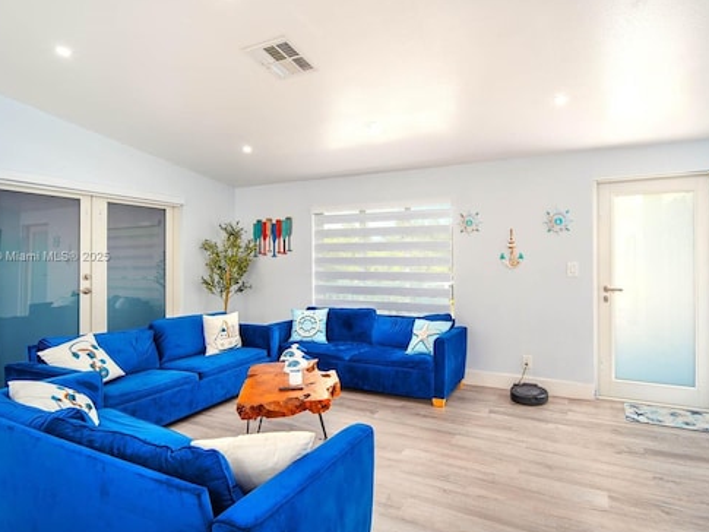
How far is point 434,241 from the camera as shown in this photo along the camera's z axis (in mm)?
4545

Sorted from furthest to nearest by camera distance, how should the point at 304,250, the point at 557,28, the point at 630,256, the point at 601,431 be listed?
1. the point at 304,250
2. the point at 630,256
3. the point at 601,431
4. the point at 557,28

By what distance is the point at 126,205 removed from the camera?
4819mm

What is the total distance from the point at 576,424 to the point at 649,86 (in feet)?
8.50

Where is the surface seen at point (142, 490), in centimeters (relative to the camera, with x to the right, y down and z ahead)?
(-61, 66, 127)

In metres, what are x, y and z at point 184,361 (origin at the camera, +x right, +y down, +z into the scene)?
(-1.55, 0.89, 3.99)

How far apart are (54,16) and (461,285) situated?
3.88 metres

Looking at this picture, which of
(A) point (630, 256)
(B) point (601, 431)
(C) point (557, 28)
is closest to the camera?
(C) point (557, 28)

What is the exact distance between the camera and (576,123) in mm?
3169

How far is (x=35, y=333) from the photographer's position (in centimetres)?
412

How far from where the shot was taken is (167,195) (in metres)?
5.03

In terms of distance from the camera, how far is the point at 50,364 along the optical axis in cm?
313

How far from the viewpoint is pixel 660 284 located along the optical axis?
3523 millimetres

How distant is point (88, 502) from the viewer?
1409mm

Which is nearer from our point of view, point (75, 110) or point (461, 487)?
point (461, 487)

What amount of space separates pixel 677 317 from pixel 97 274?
18.8 feet

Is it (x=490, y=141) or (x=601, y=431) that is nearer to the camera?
(x=601, y=431)

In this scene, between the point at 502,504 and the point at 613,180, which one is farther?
the point at 613,180

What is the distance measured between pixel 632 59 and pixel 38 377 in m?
4.26

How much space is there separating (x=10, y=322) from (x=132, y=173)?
180 cm

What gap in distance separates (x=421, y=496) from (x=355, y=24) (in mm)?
2722

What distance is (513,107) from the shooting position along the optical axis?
3.02m

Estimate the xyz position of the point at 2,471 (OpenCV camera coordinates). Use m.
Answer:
(-1.33, 0.78, 1.71)
